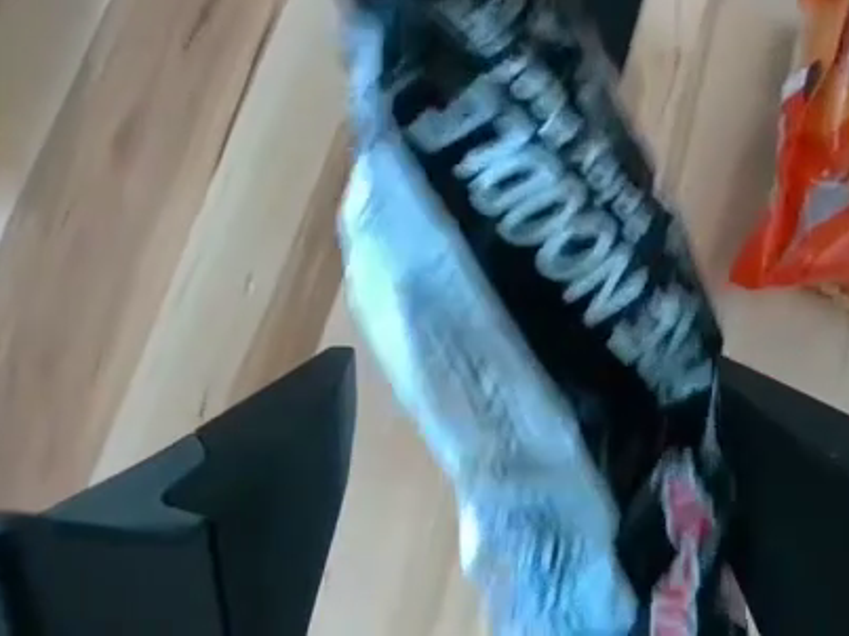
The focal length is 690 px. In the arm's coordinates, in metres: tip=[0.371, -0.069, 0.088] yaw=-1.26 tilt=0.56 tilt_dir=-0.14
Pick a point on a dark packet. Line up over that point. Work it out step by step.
Dark packet: at (536, 319)
Spot straight below the gripper: (527, 381)
Offset right in the image ≈ -0.010 m
Offset up in the image ≈ 0.008 m
Image right, in the arm's axes = (cos(yaw), sin(yaw)) = (cos(-1.26), sin(-1.26)) = (0.306, -0.952)
Image up, in the arm's axes = (-sin(yaw), cos(yaw)) = (0.952, 0.306)
Move = offset right * image right + offset up * image up = -0.010 * (0.306, -0.952) + 0.008 * (0.952, 0.306) = (0.005, 0.012) m
Target = tip + move = (0.371, -0.069) + (0.005, 0.012) = (0.376, -0.057) m
Length of the move = sqrt(0.005^2 + 0.012^2) = 0.013 m
Lined up before the move (within 0.02 m)? 0.013 < 0.02, so yes
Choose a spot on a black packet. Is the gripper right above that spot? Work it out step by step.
Black packet: at (540, 207)
Spot straight below the gripper: (527, 381)
Offset right in the image ≈ -0.010 m
Offset up in the image ≈ 0.021 m
Image right, in the arm's axes = (cos(yaw), sin(yaw)) = (cos(-1.26), sin(-1.26)) = (0.306, -0.952)
Image up, in the arm's axes = (-sin(yaw), cos(yaw)) = (0.952, 0.306)
Move = offset right * image right + offset up * image up = -0.010 * (0.306, -0.952) + 0.021 * (0.952, 0.306) = (0.017, 0.016) m
Target = tip + move = (0.371, -0.069) + (0.017, 0.016) = (0.388, -0.053) m
Length of the move = sqrt(0.017^2 + 0.016^2) = 0.023 m
Lined up (within 0.02 m)? 0.023 >= 0.02, so no
